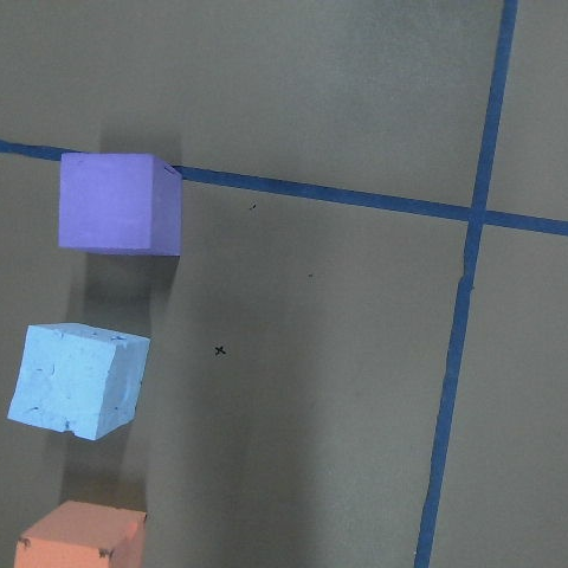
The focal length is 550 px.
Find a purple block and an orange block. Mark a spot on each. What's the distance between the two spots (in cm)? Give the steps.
Purple block: pixel (120, 207), depth ≈ 33.9 cm
Orange block: pixel (83, 535), depth ≈ 34.7 cm
Gap across the image ≈ 20.9 cm
Depth gap = 34.7 − 33.9 = 0.8 cm
Distance = √(gap across the image² + depth gap²) = √(20.9² + 0.8²) = 20.9 cm
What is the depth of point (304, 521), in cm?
38.6
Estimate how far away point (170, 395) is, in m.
0.39
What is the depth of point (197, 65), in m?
0.40
